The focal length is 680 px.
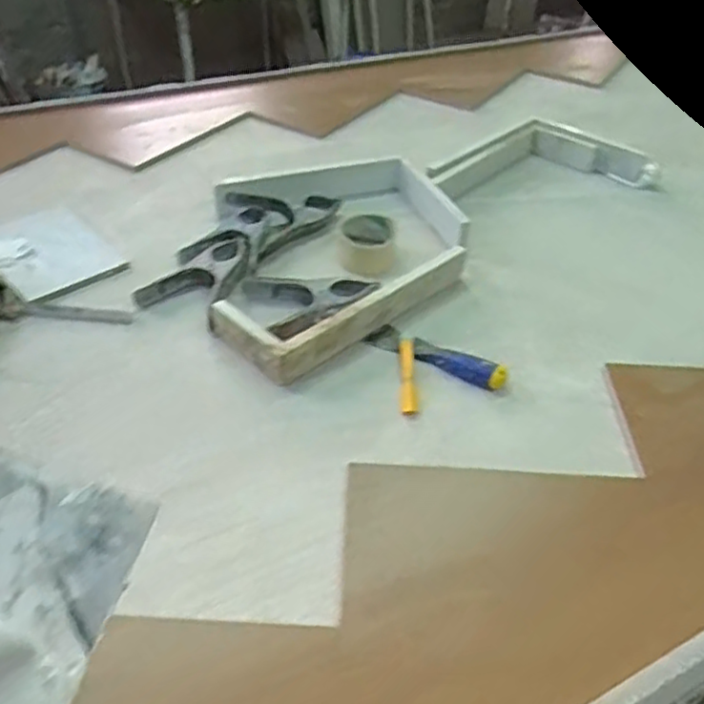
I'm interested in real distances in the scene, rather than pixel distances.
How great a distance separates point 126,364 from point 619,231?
713 millimetres

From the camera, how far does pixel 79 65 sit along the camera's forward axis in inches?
101.82

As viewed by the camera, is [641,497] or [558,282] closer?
[641,497]

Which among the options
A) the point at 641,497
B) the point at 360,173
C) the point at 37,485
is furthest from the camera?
the point at 360,173

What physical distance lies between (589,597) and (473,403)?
0.227m

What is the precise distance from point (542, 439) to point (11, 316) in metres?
0.616

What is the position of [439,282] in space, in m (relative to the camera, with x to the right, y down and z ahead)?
(0.111, -0.088, 0.870)

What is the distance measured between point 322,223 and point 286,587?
0.541m

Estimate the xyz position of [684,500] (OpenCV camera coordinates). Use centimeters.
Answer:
(30.8, 13.8, 63.3)

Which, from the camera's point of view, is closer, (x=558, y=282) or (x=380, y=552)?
(x=380, y=552)

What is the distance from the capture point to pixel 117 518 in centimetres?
36.3

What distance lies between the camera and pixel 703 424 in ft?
2.317

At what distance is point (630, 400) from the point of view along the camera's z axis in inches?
28.75

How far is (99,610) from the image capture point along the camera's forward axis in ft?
1.078

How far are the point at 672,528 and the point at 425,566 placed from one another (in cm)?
22.9

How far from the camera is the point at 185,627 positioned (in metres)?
0.524

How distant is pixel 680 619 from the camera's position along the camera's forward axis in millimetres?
546

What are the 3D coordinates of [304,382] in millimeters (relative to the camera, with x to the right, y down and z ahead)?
(-51, 32, 733)

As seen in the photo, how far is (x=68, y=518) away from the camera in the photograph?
355 mm

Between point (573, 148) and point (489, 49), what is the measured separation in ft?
1.469

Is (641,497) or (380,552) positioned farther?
(641,497)

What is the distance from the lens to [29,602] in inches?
12.68

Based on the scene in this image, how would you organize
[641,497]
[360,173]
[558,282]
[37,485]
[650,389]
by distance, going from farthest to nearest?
[360,173], [558,282], [650,389], [641,497], [37,485]
